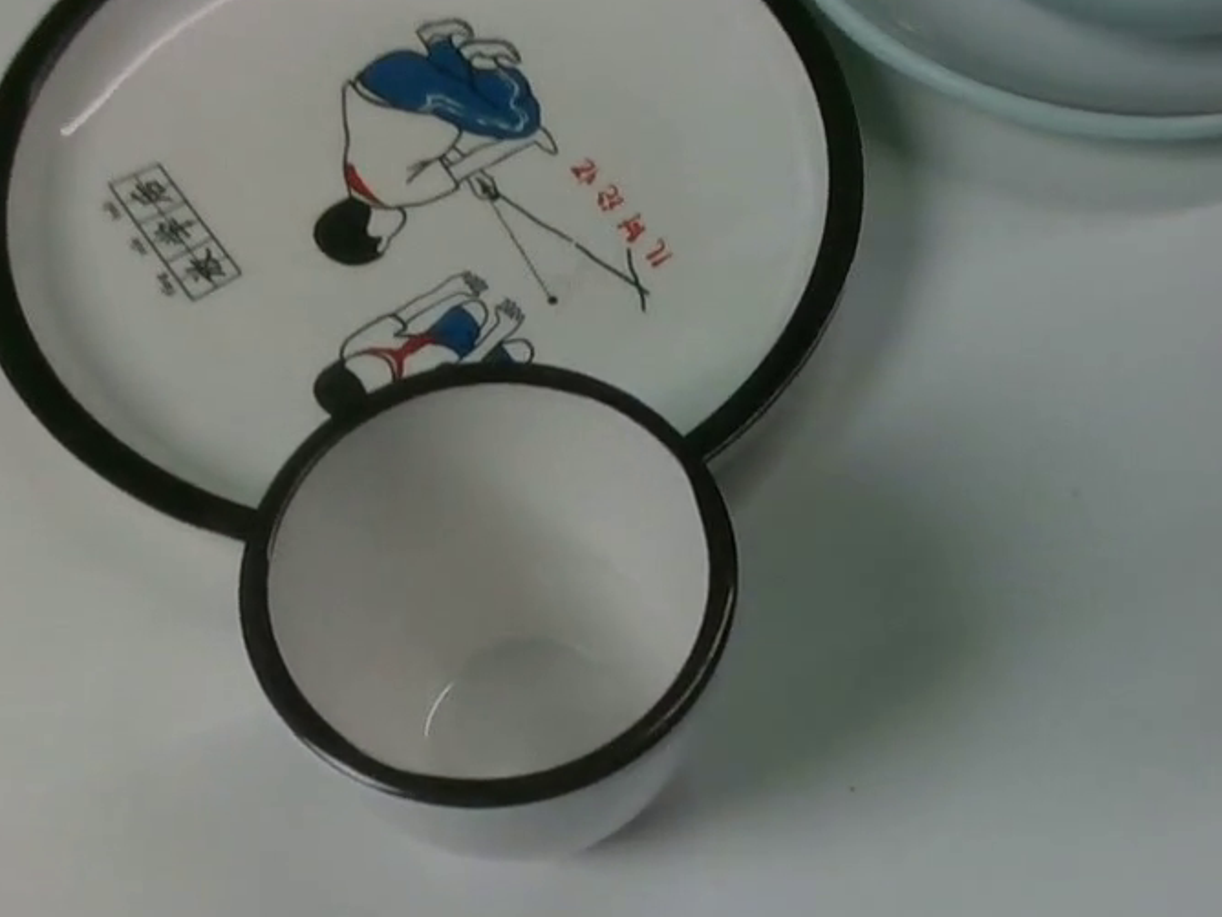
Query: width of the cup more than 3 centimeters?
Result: yes
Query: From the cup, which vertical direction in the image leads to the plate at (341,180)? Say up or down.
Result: up
